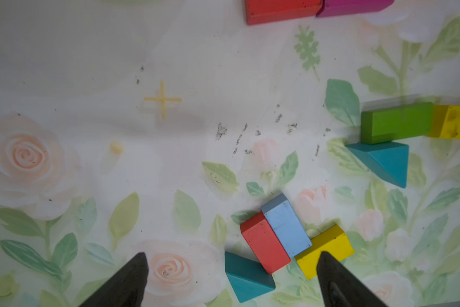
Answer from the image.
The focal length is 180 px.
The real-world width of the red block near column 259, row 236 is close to 2.9cm.
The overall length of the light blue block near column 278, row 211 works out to 6.3cm.
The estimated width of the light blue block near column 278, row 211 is 2.8cm.
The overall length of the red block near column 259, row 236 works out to 6.2cm.
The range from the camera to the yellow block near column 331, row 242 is 20.0cm.
